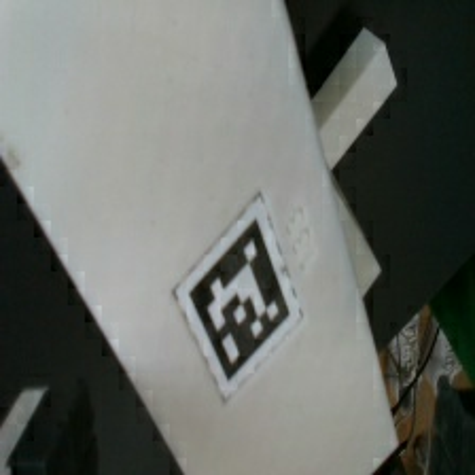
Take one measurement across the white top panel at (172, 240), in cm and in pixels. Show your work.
True span ~ 6.4 cm
Edge pixels: (65, 267), (337, 199)
Apparent span = sqrt((337 - 65)**2 + (267 - 199)**2) = 280 px
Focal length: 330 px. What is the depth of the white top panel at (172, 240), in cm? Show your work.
Depth = focal length * true span / apparent span = 330 * 6.4 / 280 = 7.5 cm
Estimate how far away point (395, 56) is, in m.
0.25
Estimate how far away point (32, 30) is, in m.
0.06
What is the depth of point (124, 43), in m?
0.07
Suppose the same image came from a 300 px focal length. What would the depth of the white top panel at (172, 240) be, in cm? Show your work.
Depth = focal length * true span / apparent span = 300 * 6.4 / 280 = 6.9 cm
